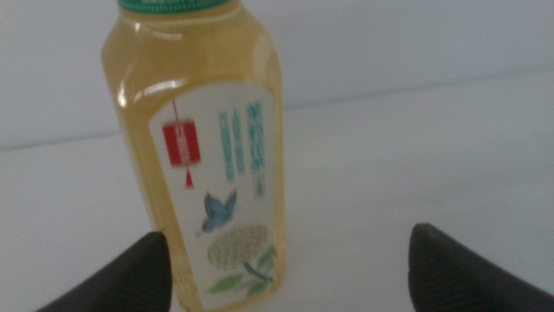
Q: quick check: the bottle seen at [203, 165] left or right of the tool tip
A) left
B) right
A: A
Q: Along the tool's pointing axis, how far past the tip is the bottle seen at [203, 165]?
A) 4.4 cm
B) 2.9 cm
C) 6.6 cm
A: A
